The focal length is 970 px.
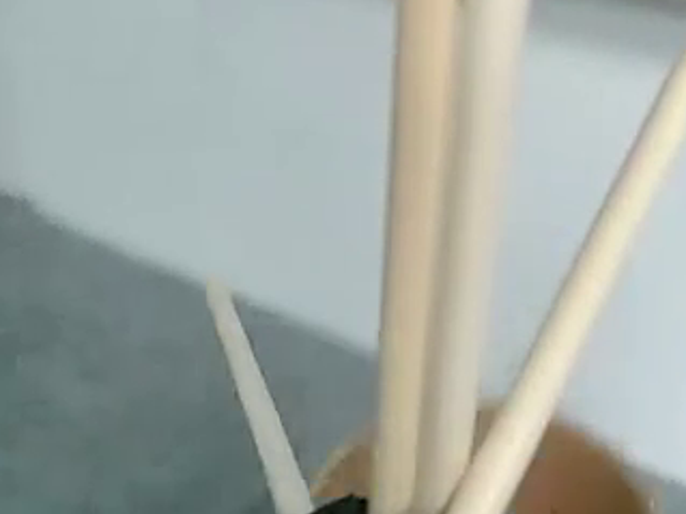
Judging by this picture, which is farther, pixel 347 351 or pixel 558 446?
pixel 347 351

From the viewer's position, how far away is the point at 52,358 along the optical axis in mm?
519

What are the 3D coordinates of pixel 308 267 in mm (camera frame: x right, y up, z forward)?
(-20, -6, 568)

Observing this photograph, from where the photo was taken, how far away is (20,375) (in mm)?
506

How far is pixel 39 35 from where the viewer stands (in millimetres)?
633

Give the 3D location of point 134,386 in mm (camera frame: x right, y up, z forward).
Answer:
(-104, -65, 502)

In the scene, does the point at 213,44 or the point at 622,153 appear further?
the point at 213,44

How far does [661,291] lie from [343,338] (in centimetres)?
19.5

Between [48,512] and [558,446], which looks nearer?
[558,446]

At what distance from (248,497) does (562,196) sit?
0.198 m

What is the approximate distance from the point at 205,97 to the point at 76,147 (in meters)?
0.130

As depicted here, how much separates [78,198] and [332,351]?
0.230m

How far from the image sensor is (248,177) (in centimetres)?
56.8

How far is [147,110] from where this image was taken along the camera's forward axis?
23.59 inches

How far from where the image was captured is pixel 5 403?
486mm

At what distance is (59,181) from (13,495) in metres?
0.295

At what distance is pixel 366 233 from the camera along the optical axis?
52.9 cm

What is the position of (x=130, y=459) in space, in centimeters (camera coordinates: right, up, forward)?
(-9.7, -9.3, 45.5)

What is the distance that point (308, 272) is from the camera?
22.41 inches

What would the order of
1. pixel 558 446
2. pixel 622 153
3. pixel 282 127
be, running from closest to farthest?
pixel 558 446 → pixel 622 153 → pixel 282 127

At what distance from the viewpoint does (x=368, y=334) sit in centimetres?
55.7

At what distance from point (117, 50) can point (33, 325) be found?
16.7cm

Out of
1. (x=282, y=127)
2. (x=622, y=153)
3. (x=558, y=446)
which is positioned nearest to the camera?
(x=558, y=446)
